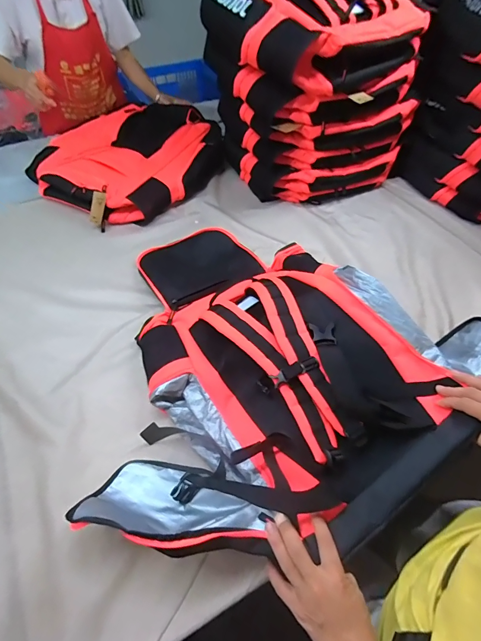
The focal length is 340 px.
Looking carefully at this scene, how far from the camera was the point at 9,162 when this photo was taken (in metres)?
1.207

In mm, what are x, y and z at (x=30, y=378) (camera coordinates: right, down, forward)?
(-438, 121, 713)

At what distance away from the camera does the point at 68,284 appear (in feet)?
2.871

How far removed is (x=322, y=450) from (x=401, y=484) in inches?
4.79

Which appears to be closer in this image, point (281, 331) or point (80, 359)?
point (281, 331)

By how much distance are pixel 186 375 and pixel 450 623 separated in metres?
0.484

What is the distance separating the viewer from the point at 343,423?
53.8cm

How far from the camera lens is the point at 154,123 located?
115.1 centimetres

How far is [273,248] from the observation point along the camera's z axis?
94.8 cm

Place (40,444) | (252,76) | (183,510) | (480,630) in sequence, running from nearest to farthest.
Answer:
(480,630) < (183,510) < (40,444) < (252,76)

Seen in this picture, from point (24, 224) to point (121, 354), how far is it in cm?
56.9

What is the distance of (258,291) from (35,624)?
637 mm

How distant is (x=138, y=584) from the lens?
1.704ft

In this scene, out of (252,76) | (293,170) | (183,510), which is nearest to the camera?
(183,510)

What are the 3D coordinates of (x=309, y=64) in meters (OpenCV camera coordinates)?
(0.160, -0.590, 0.789)

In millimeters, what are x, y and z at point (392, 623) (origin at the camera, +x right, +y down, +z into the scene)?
(197, 394, 444)

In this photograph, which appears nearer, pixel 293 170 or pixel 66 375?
pixel 66 375

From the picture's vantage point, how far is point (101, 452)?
24.65 inches

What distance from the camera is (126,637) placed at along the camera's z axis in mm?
484

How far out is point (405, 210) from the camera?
1.036 meters

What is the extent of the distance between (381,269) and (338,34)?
1.794 feet

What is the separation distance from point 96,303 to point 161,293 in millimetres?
169
